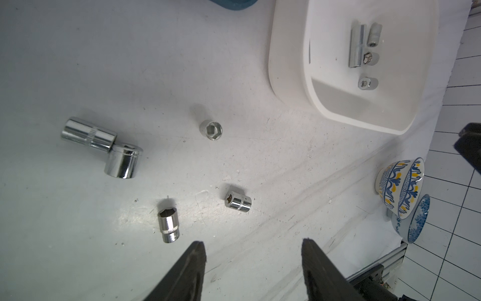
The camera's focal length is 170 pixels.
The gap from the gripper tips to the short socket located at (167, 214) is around 8.6 cm.
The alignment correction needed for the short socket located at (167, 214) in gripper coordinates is 6.9 cm left and 2.5 cm down.
